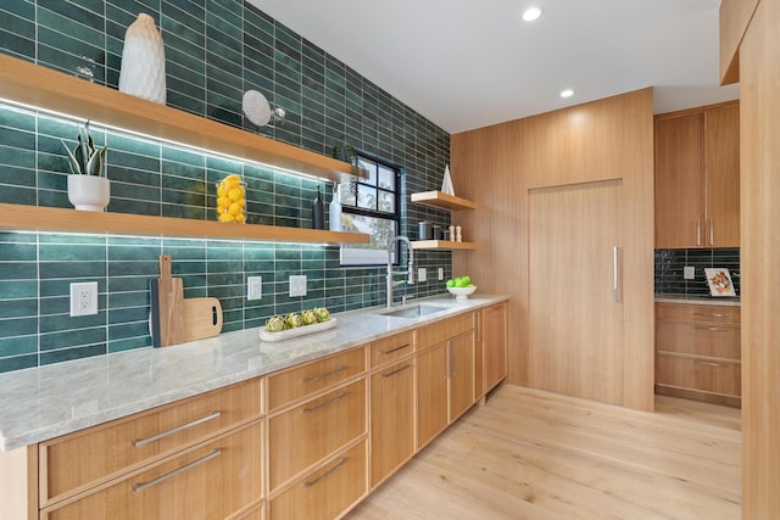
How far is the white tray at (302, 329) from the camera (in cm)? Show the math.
Endpoints: (259, 337), (336, 324)
Real size ≈ 36.5 cm
Size in the image = √((336 − 259)² + (337 − 324)²) = 78 px
Focal length ≈ 350 px
Depth = focal length × real size / size in the image = 350 × 36.5 / 78 = 163.8 cm
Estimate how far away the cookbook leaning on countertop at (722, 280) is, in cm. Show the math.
Endpoints: (704, 268), (735, 296)
Real size ≈ 39.1 cm
Size in the image = √((735 − 704)² + (296 − 268)²) = 42 px
Depth = focal length × real size / size in the image = 350 × 39.1 / 42 = 325.8 cm
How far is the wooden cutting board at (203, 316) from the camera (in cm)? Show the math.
Endpoints: (202, 297), (202, 339)
Real size ≈ 19.1 cm
Size in the image = 339 − 297 = 42 px
Depth = focal length × real size / size in the image = 350 × 19.1 / 42 = 159.2 cm
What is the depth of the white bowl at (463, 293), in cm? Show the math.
Endpoints: (447, 290), (477, 287)
Real size ≈ 27.1 cm
Size in the image = √((477 − 447)² + (290 − 287)²) = 30 px
Depth = focal length × real size / size in the image = 350 × 27.1 / 30 = 316.2 cm
